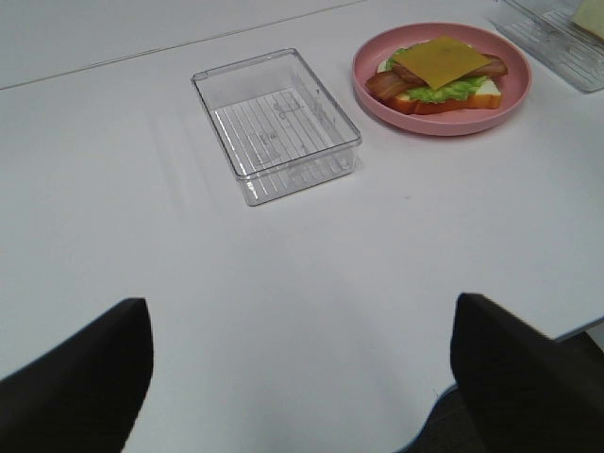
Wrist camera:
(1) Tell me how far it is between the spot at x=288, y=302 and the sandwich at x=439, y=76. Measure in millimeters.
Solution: 316 mm
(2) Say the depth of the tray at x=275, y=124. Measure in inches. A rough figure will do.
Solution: 22 in
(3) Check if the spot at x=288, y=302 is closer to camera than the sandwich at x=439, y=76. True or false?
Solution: true
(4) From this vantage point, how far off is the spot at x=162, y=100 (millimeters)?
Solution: 598 mm
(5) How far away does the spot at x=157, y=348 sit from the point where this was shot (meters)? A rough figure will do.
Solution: 0.38 m
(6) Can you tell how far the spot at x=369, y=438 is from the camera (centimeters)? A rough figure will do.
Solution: 33 cm
